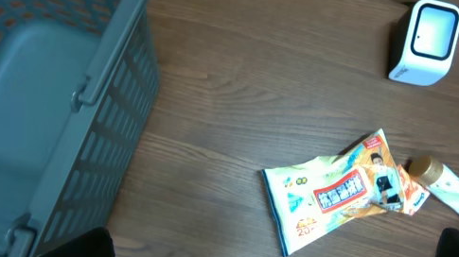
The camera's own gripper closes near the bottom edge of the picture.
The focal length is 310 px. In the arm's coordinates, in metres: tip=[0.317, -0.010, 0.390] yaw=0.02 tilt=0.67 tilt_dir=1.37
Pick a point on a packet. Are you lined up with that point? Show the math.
Packet: at (327, 191)
Spot straight below the gripper: (225, 207)
Offset right in the image ~ 0.156 m
Offset up in the image ~ 0.025 m
Image right, in the arm's axes = (cos(yaw), sin(yaw)) = (cos(0.02), sin(0.02)) = (1.000, 0.020)
Image up, in the arm's axes = (-sin(yaw), cos(yaw)) = (-0.020, 1.000)
Move = offset right * image right + offset up * image up = 0.156 * (1.000, 0.020) + 0.025 * (-0.020, 1.000) = (0.155, 0.028) m
Target = tip + move = (0.317, -0.010) + (0.155, 0.028) = (0.472, 0.018) m
Distance to move = sqrt(0.155**2 + 0.028**2) = 0.158 m
Lined up (within 0.02 m)? 0.158 >= 0.02, so no
